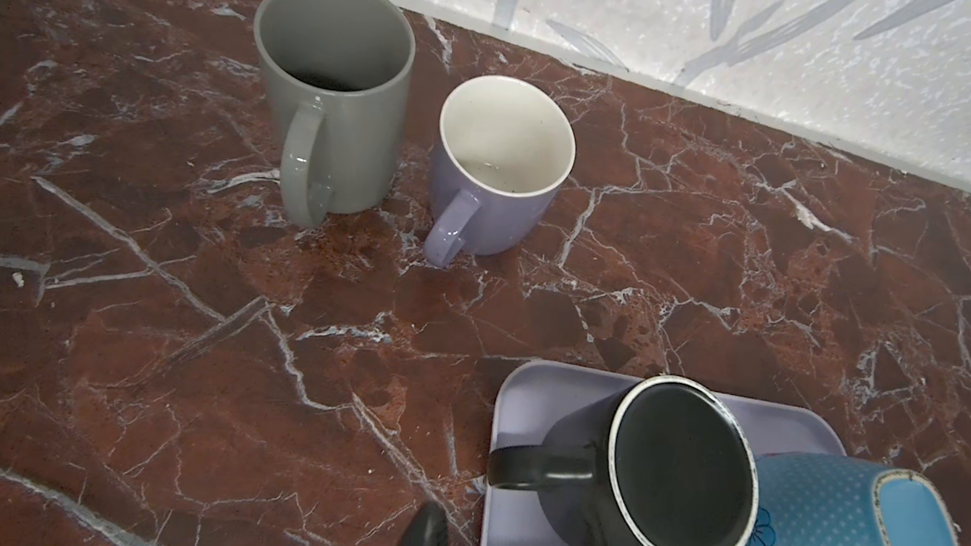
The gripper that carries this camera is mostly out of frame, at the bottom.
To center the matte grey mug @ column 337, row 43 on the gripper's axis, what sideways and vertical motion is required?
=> It needs 10.6 centimetres left and 6.0 centimetres up.
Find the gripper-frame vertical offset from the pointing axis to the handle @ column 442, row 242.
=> Go 3.4 centimetres down.
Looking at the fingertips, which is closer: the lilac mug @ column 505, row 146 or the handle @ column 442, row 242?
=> That would be the handle.
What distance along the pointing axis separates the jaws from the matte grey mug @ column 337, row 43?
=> Still 26.3 centimetres.
